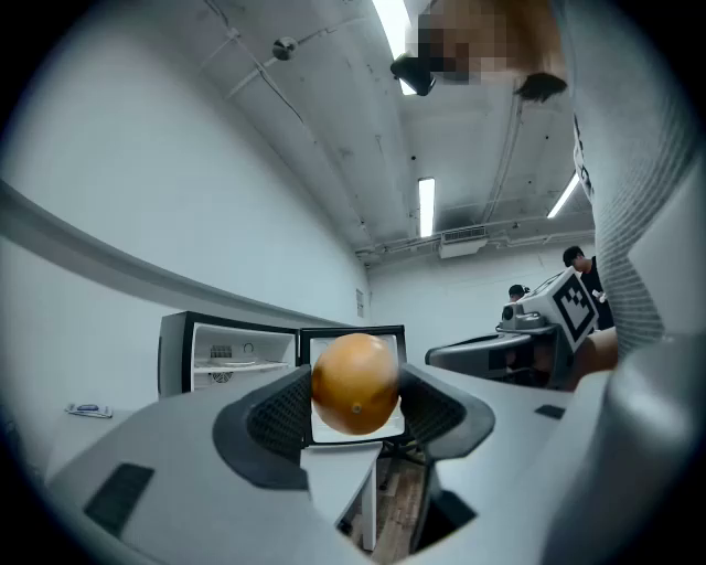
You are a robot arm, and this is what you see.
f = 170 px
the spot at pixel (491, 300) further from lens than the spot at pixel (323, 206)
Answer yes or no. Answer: Yes
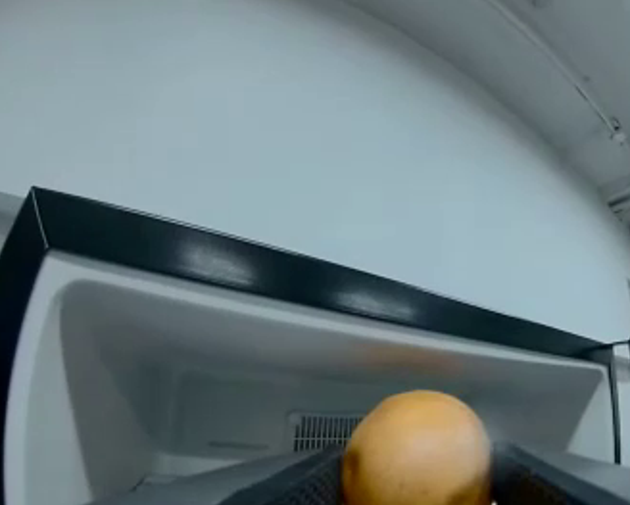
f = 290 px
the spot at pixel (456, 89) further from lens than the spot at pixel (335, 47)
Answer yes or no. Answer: Yes
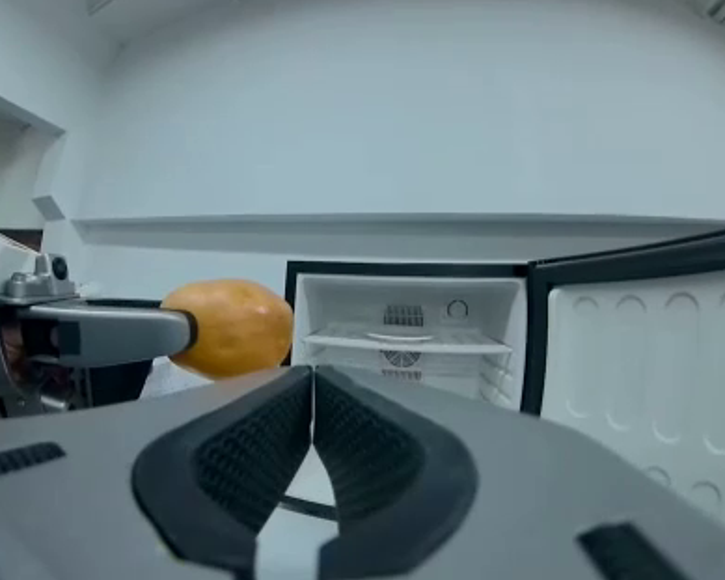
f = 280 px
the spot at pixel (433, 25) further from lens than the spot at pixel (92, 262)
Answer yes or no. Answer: No
